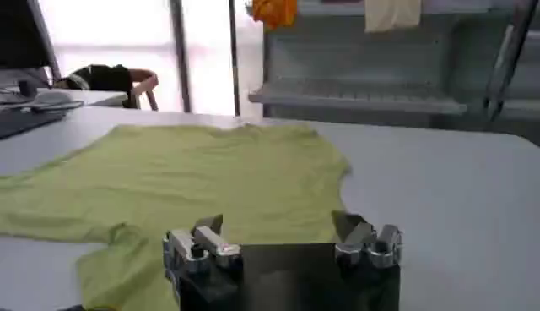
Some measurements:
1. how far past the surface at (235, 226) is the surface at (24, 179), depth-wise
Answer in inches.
roughly 4.2 inches
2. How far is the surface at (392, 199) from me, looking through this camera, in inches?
roughly 15.2 inches
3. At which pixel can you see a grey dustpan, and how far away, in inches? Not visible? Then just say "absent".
absent
